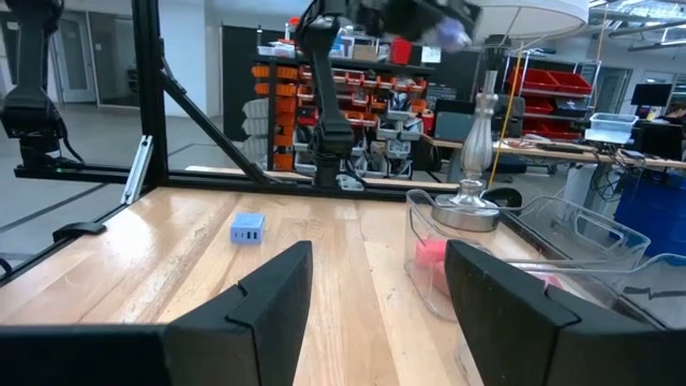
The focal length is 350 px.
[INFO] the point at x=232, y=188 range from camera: 73.8 cm
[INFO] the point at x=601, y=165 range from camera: 259.3 cm
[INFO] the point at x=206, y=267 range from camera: 44.8 cm
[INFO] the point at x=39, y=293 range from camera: 37.0 cm
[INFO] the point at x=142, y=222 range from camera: 55.8 cm
